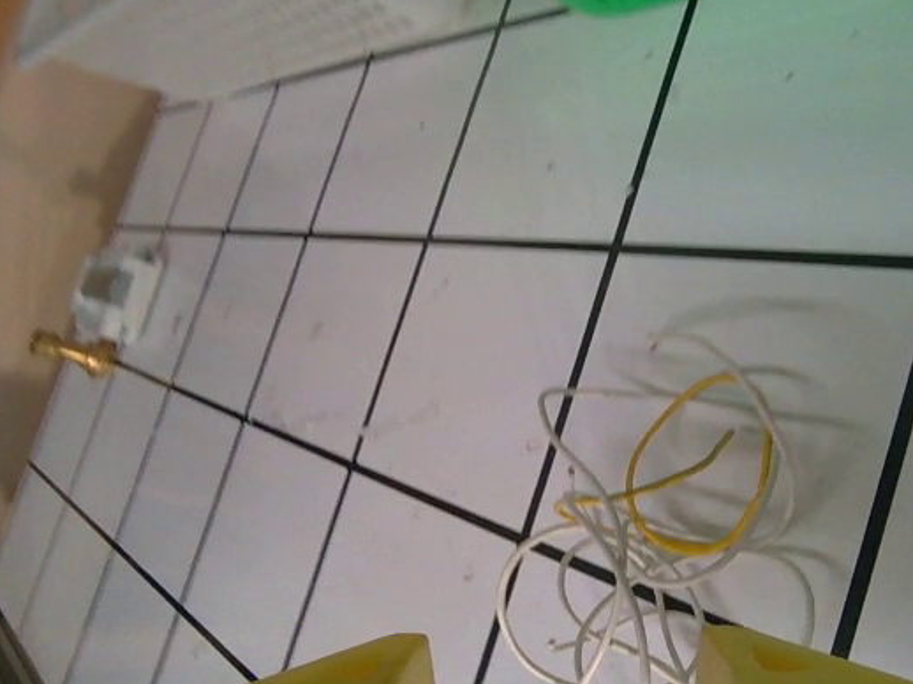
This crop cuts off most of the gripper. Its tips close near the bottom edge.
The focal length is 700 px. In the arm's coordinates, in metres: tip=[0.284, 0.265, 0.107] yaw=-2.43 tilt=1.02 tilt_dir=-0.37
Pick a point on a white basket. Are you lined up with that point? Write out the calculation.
White basket: at (184, 37)
Going straight down, the gripper lands at: (803, 676)
Gap right in the image ≈ -0.244 m
Gap up in the image ≈ 0.312 m
Image right, in the arm's axes = (cos(yaw), sin(yaw)) = (cos(-2.43), sin(-2.43)) = (-0.757, -0.653)
Image up, in the arm's axes = (-sin(yaw), cos(yaw)) = (0.653, -0.757)
Move = gap right × image right + gap up × image up = -0.244 × (-0.757, -0.653) + 0.312 × (0.653, -0.757) = (0.388, -0.077) m
Goal = tip + move = (0.284, 0.265) + (0.388, -0.077) = (0.672, 0.188) m
Length of the move = √(0.388² + (-0.077)²) = 0.396 m
Lined up (within 0.02 m)? 0.396 ≥ 0.02, so no
